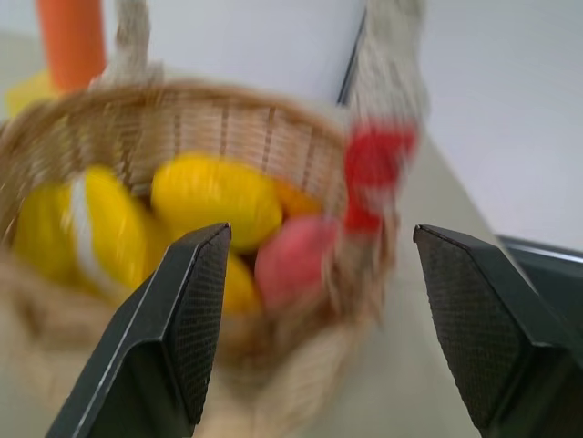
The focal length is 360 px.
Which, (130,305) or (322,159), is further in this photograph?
(322,159)

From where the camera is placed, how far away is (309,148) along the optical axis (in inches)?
9.95

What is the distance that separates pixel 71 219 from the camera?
0.596 feet

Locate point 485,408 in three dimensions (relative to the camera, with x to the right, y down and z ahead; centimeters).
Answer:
(3.7, 3.5, 6.6)

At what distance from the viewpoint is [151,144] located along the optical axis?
252mm

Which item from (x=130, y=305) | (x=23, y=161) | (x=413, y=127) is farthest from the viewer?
(x=23, y=161)

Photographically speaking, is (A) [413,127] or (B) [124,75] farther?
(B) [124,75]

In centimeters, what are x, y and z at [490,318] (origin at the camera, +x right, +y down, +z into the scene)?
(3.7, 1.8, 6.4)

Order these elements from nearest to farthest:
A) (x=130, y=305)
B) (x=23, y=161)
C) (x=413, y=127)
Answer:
(x=130, y=305)
(x=413, y=127)
(x=23, y=161)

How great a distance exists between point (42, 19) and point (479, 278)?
402 millimetres

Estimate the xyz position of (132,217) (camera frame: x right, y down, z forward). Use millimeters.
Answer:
(-79, 0, 184)

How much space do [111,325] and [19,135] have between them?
0.176m

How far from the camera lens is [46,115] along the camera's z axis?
198 millimetres

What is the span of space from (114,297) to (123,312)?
4.57 inches

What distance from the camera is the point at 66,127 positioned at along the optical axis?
21.1 cm

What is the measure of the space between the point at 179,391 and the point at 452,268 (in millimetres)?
62

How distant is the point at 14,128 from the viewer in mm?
181

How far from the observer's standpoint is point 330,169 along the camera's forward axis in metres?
0.252

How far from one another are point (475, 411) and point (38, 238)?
196 mm

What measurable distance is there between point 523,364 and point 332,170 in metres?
0.203

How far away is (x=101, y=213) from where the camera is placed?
0.595ft

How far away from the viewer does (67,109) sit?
0.208 metres
